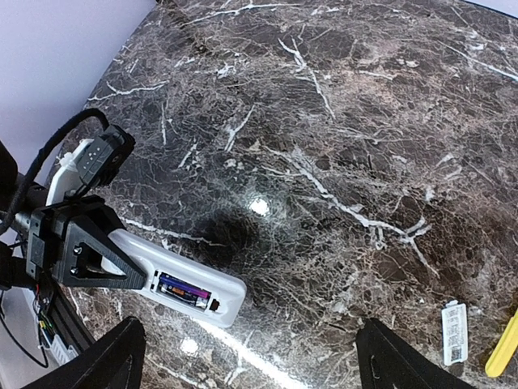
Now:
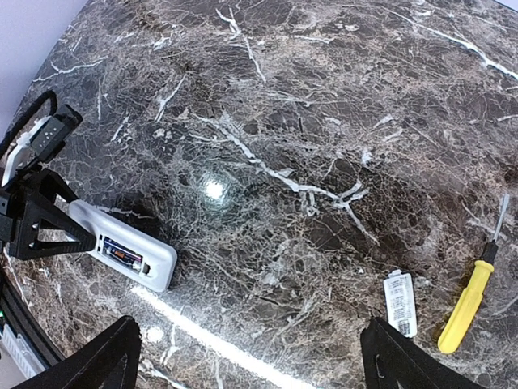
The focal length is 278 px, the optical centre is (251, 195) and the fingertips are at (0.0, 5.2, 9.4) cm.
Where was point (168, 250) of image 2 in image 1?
[238, 284]
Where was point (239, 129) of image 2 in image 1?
[312, 164]
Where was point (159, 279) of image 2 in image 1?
[228, 315]
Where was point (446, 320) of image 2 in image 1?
[493, 346]
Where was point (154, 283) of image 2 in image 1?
[222, 320]
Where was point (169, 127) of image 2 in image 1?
[240, 158]
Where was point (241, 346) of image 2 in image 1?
[307, 368]
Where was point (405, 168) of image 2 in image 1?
[463, 205]
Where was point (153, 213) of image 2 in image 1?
[225, 241]
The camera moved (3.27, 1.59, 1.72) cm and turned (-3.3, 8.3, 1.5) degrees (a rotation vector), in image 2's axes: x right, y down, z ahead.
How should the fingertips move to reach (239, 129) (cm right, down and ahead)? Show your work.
Same point in image 1: (312, 164)
Lens distortion: small
With the camera's turn undone = (312, 164) rotated by (3.3, -8.3, -1.5) degrees = (270, 147)
Shift in x = 270 - 239 = 31 px
Pixels from centre = 270 - 251 = 19 px
Depth = (focal length × move right - pixels from centre × move ahead) / shift = (278 × 3.27 - 19 × 1.72) / 31 = (909.06 - 32.68) / 31 = 876.38 / 31 = 28.3 cm
Right of the camera = (x - centre x) × depth / focal length = (239 - 251) × 28.3 / 278 = -1.2 cm
Down from the camera = (y - centre y) × depth / focal length = (129 - 195) × 28.3 / 278 = -6.7 cm
From the fingertips = (right, down, depth) - fingertips = (-1.2, -6.7, 28.3) - (0.0, 5.2, 9.4) = (-1.2, -11.9, 18.9) cm
Between the fingers? no
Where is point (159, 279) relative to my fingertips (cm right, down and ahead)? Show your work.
Same point in image 1: (228, 315)
Lens distortion: too large to triangulate
Estimated depth ≈ 24.2 cm
Right of the camera ≈ -8.6 cm
Down from the camera ≈ 7.8 cm
From the fingertips = (right, down, depth) - fingertips = (-8.6, 7.8, 24.2) - (0.0, 5.2, 9.4) = (-8.6, 2.6, 14.8) cm
Between the fingers? no
